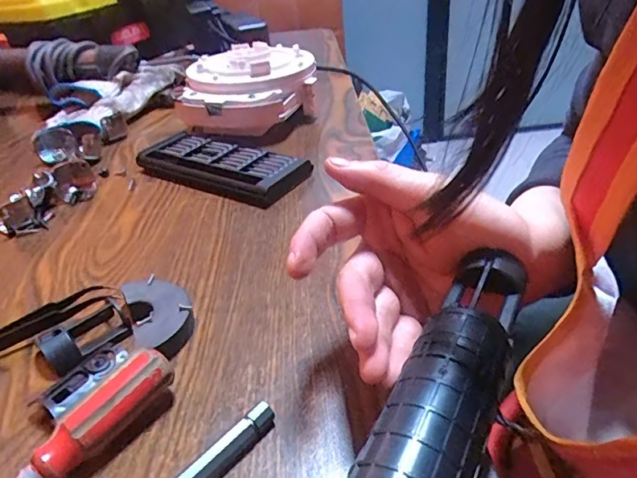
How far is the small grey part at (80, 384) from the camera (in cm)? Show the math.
Endpoints: (46, 411), (121, 346)
Physical size ≈ 4.9 cm
Size in the image = √((121 − 46)² + (411 − 346)²) = 99 px
Focal length ≈ 490 px
Depth = focal length × physical size ÷ size in the image = 490 × 4.9 ÷ 99 = 24.3 cm
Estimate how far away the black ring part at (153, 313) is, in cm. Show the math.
Endpoints: (167, 281), (167, 359)
Physical size ≈ 4.4 cm
Size in the image = 359 − 281 = 78 px
Depth = focal length × physical size ÷ size in the image = 490 × 4.4 ÷ 78 = 27.6 cm
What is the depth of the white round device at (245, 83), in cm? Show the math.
Endpoints: (174, 103), (314, 103)
Physical size ≈ 15.2 cm
Size in the image = 314 − 174 = 140 px
Depth = focal length × physical size ÷ size in the image = 490 × 15.2 ÷ 140 = 53.2 cm
